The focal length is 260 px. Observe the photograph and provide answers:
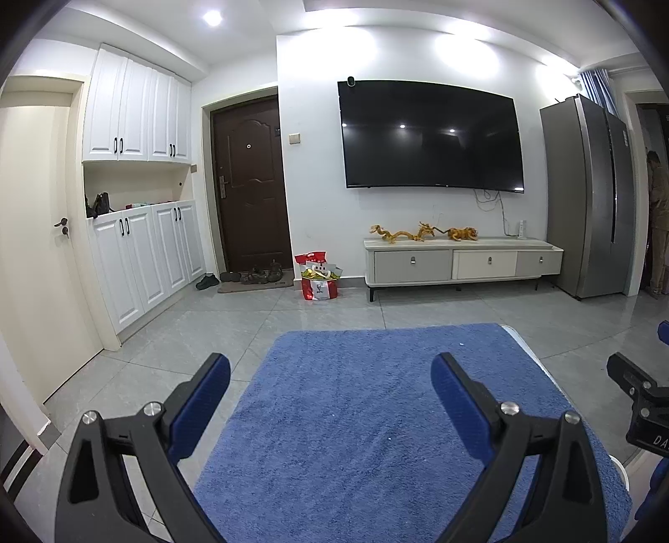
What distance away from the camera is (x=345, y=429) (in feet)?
1.072

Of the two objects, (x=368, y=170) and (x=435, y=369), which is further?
(x=368, y=170)

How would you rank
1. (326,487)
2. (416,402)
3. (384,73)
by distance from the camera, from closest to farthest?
(326,487)
(416,402)
(384,73)

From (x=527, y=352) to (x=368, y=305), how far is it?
1397mm

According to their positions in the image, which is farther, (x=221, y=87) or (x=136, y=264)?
(x=221, y=87)

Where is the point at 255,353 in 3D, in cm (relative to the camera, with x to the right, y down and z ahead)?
(-41.0, 39.1, 132.8)

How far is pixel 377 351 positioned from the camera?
1.645ft

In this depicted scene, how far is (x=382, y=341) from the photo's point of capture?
21.00 inches

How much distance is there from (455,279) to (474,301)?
0.217m

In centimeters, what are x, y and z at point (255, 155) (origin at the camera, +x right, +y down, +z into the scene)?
(-80.0, -134.0, 241.0)

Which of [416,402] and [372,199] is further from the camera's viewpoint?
[372,199]

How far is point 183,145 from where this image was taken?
6.815ft

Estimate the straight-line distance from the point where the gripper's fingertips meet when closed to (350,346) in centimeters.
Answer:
41.4

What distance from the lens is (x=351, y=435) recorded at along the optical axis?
314mm

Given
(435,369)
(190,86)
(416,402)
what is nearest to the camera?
(435,369)

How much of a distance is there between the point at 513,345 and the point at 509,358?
1.93 inches

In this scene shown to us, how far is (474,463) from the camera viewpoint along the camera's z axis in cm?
23.0

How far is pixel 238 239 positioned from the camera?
273.3 cm

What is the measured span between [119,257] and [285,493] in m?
1.937

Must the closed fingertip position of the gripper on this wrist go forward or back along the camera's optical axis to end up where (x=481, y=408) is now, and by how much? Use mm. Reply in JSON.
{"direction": "back", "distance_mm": 59}

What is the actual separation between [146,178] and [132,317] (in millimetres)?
1311

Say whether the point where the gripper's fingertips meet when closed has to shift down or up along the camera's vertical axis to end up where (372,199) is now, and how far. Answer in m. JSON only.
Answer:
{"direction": "up", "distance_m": 0.664}

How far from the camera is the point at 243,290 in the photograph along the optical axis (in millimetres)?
2310

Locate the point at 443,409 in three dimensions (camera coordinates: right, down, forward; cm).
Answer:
(17.3, 19.7, 33.4)

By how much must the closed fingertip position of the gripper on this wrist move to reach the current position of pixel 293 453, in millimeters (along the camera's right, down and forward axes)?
(-50, 199, 159)

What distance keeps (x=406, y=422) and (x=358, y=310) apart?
4.647ft

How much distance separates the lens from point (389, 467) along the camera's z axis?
10.08 inches
